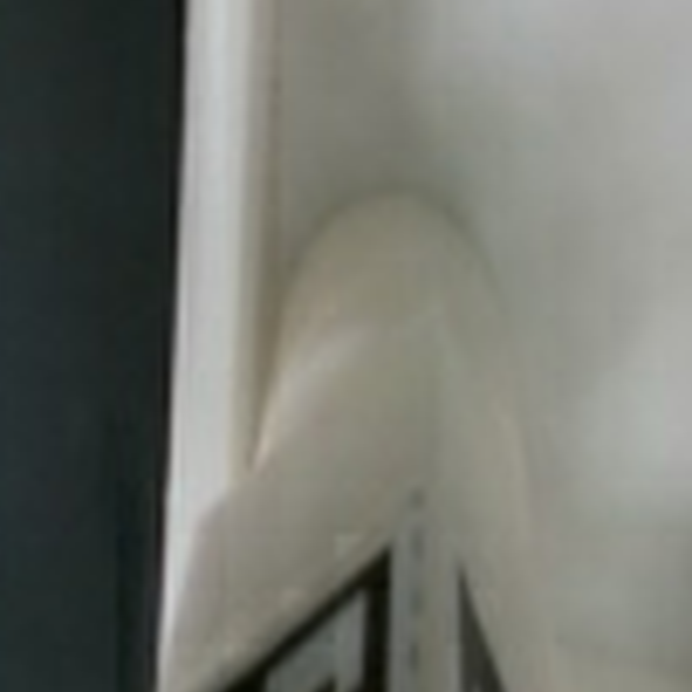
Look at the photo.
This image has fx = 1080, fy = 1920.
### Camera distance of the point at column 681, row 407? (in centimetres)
14.5 centimetres.

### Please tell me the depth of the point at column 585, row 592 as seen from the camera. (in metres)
0.152 metres.

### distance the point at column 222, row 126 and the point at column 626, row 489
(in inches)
2.6 inches.

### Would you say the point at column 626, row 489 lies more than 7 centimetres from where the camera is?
Yes.

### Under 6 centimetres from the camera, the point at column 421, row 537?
No.

